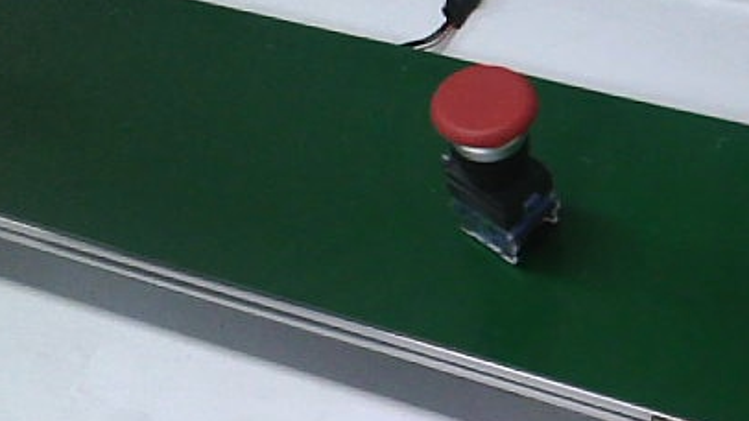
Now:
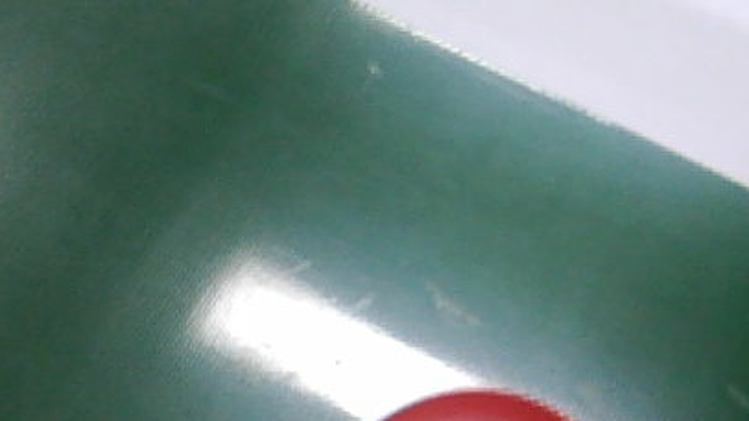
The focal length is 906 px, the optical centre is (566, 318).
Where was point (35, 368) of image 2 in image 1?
[377, 232]
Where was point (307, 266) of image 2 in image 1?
hidden
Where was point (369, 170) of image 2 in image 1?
hidden
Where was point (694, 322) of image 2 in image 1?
[686, 169]
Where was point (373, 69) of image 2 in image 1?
hidden
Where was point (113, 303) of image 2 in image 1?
[410, 202]
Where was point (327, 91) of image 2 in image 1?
hidden
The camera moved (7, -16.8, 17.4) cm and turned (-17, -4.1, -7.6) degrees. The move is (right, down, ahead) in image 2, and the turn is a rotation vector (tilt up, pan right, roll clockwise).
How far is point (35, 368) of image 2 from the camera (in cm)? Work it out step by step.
In image 1: (377, 232)
Lens distortion: small
Corrected for the turn = (377, 232) rotated by (17, 4.1, 7.6) degrees = (464, -75)
Disparity in y = -75 - 368 = -443 px
Pixels from centre = -75 - 318 = -393 px
Depth = (focal length * move down - pixels from centre * move ahead) / disparity = (906 * (-16.8) - (-393) * 17.4) / (-443) = (-15220.8 - (-6838.2)) / (-443) = -8382.6 / (-443) = 18.9 cm
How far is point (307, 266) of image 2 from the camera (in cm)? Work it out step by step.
In image 1: hidden, so can't triangulate
Depth ~ 19.1 cm
